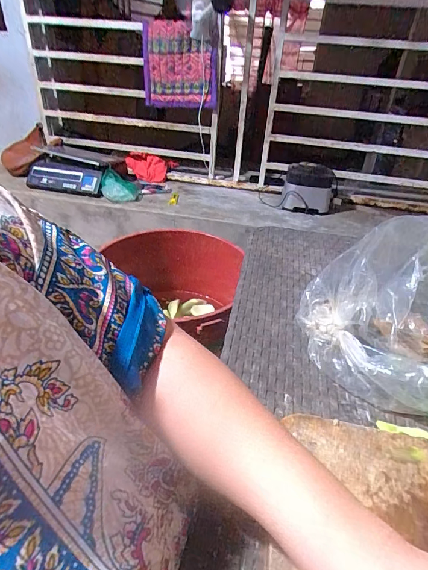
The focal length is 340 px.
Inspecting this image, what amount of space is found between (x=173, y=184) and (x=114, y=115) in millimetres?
404

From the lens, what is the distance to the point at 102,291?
0.27 m

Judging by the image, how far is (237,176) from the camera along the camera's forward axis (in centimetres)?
177.8

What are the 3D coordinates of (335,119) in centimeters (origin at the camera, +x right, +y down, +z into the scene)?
(53.6, -73.1, 152.1)

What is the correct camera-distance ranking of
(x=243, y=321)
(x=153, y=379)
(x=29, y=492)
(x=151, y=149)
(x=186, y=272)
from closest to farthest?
(x=29, y=492), (x=153, y=379), (x=243, y=321), (x=186, y=272), (x=151, y=149)

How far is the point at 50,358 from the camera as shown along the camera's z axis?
0.661ft

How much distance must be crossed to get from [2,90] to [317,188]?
144.7 centimetres

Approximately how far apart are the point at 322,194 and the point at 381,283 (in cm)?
108.9

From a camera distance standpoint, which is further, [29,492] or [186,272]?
[186,272]

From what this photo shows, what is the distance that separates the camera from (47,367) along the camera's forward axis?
20.0 cm

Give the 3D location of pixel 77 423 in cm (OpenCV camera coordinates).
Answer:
(-8.0, 8.1, 20.1)

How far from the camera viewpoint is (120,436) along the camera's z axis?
0.741ft

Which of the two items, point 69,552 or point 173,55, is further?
point 173,55

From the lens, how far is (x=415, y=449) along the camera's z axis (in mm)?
313

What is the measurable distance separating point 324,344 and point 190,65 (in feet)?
4.36

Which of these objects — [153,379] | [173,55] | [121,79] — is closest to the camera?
[153,379]

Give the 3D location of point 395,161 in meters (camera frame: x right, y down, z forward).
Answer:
(0.843, -0.574, 1.603)

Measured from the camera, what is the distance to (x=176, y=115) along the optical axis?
1529 millimetres

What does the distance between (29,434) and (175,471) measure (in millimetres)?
120

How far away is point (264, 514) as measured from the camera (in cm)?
20.2

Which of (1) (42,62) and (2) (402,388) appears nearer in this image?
(2) (402,388)

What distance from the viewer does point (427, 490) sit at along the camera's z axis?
286 mm

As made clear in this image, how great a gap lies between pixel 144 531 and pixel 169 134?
1.65 metres
